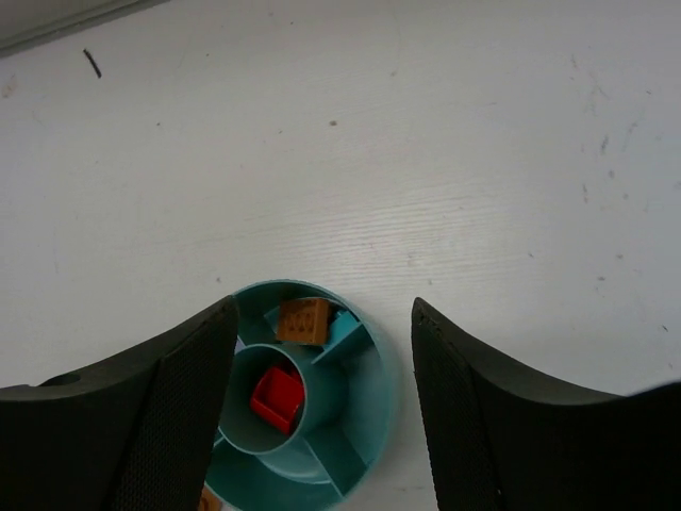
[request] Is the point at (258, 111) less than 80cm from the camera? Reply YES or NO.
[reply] YES.
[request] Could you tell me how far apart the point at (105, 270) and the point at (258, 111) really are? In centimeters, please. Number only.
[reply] 23.5
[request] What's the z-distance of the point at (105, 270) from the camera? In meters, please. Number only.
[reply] 0.443
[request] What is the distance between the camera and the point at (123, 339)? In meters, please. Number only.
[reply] 0.419
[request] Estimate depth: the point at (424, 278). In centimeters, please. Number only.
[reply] 35.0
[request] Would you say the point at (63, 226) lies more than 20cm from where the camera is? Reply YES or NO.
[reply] YES.
